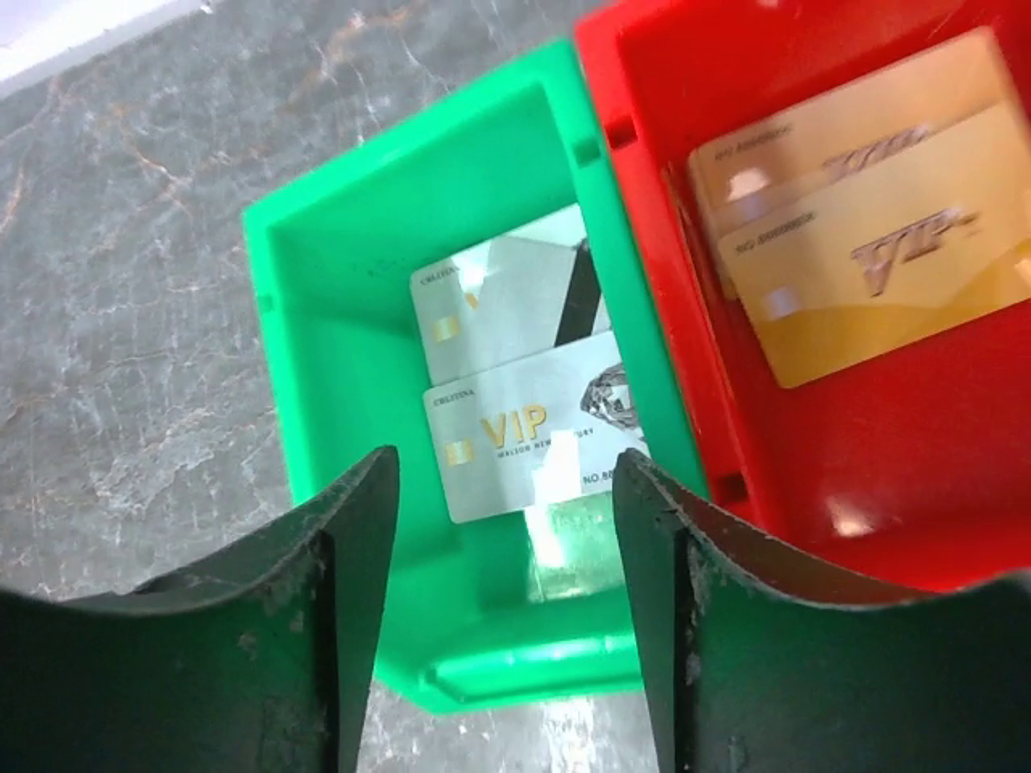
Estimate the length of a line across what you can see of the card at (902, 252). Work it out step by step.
Real span ≈ 5.3 cm
Edge pixels: (866, 171), (938, 331)
Apparent span = √((938 − 866)² + (331 − 171)²) = 175 px
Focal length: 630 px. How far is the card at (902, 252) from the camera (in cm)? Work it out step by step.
Distance = focal length × real span / apparent span = 630 × 5.3 / 175 = 19.1 cm
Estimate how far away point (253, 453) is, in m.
0.307
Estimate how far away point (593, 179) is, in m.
0.158
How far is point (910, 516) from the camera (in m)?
0.189
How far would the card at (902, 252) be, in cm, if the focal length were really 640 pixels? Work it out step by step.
Distance = focal length × real span / apparent span = 640 × 5.3 / 175 = 19.4 cm
